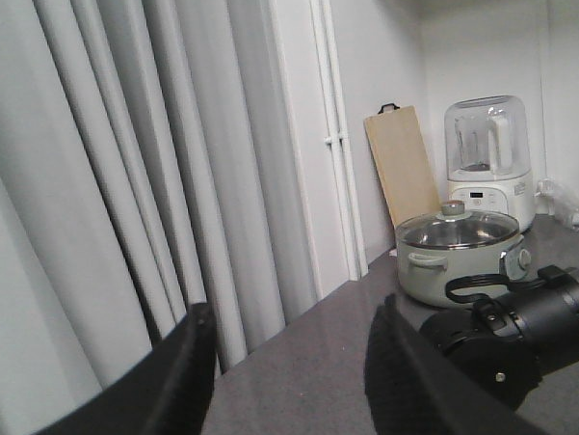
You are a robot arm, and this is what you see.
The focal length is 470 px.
What's the depth of the spot at x=141, y=326 in this frame? Use cm.
74.7
What's the depth of the spot at x=316, y=313 in this frame? Use cm.
100.5
What's the depth of the spot at x=114, y=220 in this frame? Use cm.
70.4
